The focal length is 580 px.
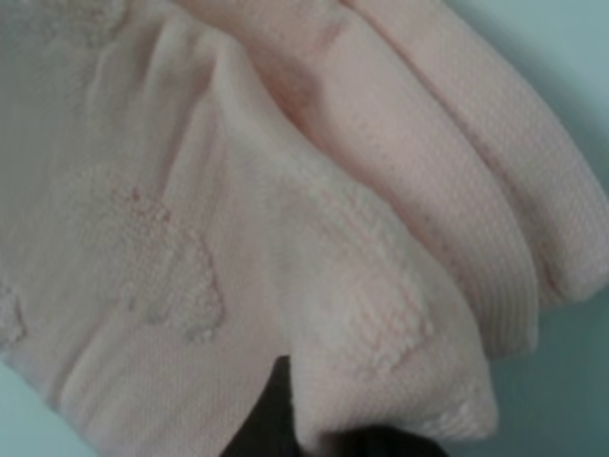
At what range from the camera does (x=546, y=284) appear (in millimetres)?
111

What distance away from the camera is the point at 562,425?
0.140m

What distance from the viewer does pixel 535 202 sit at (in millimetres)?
106

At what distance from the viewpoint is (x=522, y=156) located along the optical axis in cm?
10.4

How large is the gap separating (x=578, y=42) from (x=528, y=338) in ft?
0.191

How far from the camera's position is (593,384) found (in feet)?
0.438

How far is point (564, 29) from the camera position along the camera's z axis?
0.114m

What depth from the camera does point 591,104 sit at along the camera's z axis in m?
0.117

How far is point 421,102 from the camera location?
0.343 feet

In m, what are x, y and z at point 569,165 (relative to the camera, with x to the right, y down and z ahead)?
(0.047, -0.012, 0.104)

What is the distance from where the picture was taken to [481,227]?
102 mm

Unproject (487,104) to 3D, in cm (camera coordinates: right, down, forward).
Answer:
(3.2, -2.2, 10.3)

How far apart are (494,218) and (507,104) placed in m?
0.020

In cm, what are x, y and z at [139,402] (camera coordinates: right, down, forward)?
(-4.3, 4.4, 15.1)

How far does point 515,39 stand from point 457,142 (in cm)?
3.1
